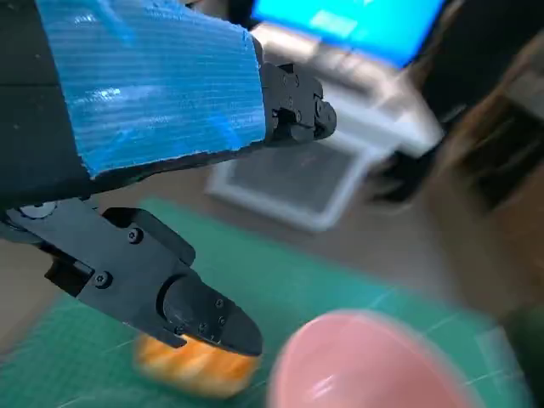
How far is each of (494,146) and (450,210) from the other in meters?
0.652

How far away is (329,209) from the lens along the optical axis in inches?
61.22

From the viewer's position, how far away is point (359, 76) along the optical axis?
1.030m

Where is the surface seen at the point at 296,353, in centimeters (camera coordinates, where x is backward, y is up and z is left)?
(-31.1, -13.8, -2.4)

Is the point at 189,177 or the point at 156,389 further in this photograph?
the point at 189,177

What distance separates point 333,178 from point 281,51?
24.20 inches

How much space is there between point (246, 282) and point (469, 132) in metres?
3.049

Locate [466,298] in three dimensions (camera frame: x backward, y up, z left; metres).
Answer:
(-1.753, -0.492, -1.036)

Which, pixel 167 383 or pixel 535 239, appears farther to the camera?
pixel 535 239

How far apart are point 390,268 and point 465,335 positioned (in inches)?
50.05

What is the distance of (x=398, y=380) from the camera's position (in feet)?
1.099

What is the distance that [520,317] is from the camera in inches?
40.28

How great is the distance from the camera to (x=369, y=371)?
0.346 meters

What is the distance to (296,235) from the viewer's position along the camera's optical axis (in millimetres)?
1664

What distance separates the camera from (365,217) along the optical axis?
6.687 feet

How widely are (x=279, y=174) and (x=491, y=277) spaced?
150.1 cm

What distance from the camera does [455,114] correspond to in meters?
1.456

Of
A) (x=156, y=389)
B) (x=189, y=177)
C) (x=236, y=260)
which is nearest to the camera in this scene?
(x=156, y=389)

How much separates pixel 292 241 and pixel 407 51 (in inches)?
37.54

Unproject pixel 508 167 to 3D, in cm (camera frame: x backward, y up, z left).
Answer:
(-241.5, 28.6, -174.0)

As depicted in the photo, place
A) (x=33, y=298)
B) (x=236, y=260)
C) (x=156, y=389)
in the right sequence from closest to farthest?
(x=156, y=389) < (x=236, y=260) < (x=33, y=298)

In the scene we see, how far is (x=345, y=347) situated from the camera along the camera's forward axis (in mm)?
343

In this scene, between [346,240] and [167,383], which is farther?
[346,240]
